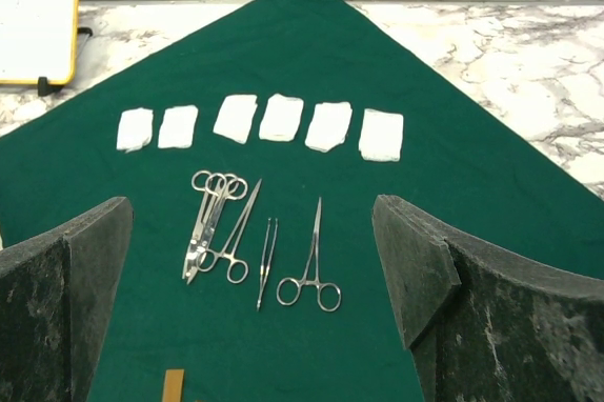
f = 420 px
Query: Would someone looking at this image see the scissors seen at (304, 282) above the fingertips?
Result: no
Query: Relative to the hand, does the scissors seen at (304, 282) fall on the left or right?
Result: right
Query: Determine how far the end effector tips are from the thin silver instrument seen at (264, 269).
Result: approx. 32 cm
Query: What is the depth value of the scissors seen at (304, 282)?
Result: approx. 43 cm
